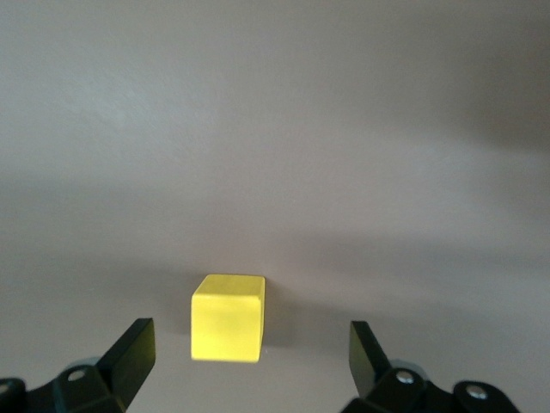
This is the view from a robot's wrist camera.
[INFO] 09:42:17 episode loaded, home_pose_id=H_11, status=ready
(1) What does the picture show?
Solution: A yellow block sits on a plain grey surface between two black gripper fingers at the bottom of the view.
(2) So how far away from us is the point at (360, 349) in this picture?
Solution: Approximately 12.8 cm.
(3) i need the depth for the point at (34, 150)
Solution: It's 27.2 cm away.
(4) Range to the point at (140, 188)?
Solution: Estimated at 27.3 cm.
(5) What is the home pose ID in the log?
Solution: The home pose ID is H_11.
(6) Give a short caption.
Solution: Yellow block near a black gripper
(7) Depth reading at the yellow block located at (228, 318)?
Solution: I'd say 23.4 cm.
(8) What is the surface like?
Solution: It is a plain, smooth grey surface with soft shadows.
